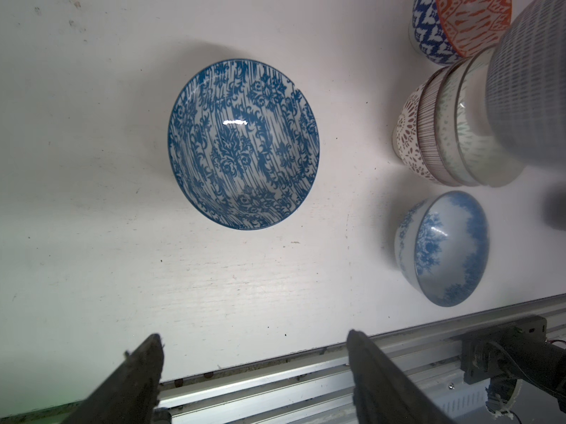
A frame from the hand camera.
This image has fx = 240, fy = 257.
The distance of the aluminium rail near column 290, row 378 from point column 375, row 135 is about 28.1 centimeters.
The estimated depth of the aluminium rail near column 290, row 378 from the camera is 27.2 centimeters.
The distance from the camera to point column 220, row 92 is 18.6 centimeters.
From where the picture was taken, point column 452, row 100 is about 21.3 centimeters away.
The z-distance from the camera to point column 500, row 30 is 28.8 centimeters.
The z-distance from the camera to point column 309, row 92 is 25.5 centimeters.
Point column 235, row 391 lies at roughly 24.3 centimeters from the camera.
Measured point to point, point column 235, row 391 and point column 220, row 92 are 27.0 centimeters apart.
